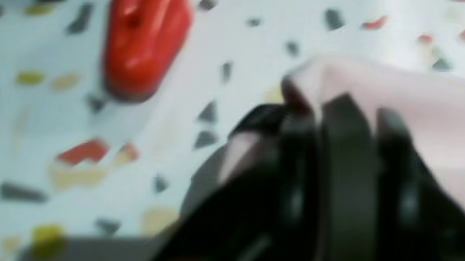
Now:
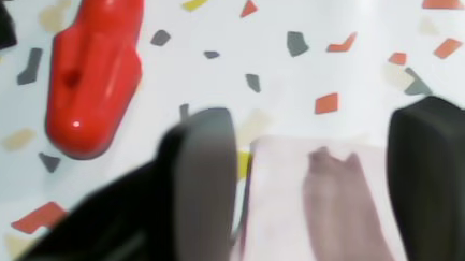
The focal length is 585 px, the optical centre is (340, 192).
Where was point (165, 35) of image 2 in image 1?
[212, 2]
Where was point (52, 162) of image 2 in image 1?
[97, 104]
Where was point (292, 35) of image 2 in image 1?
[330, 12]
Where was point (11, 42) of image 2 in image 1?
out of view
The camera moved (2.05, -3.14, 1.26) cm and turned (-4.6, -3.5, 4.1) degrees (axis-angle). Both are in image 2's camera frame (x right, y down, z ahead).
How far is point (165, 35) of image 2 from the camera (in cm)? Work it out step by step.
Match in image 1: (212, 2)
Lens distortion: small
Corrected for the turn = (212, 2) rotated by (4.6, 3.5, -4.1) degrees = (231, -40)
Parallax in y = -40 − 35 = -75 px
Pixels from centre = -40 − 192 = -232 px
Depth = (focal length × move down − pixels from centre × move ahead) ÷ parallax = (585 × (-3.14) − (-232) × 1.26) ÷ (-75) = (-1836.9 − (-292.32)) ÷ (-75) = -1544.58 ÷ (-75) = 20.6 cm
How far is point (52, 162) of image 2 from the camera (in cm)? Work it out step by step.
Match in image 1: (97, 104)
Lens distortion: small
Corrected for the turn = (97, 104) rotated by (4.6, 3.5, -4.1) degrees = (128, 74)
Parallax in y = 74 − 162 = -88 px
Pixels from centre = 74 − 192 = -118 px
Depth = (focal length × move down − pixels from centre × move ahead) ÷ parallax = (585 × (-3.14) − (-118) × 1.26) ÷ (-88) = (-1836.9 − (-148.68)) ÷ (-88) = -1688.22 ÷ (-88) = 19.2 cm
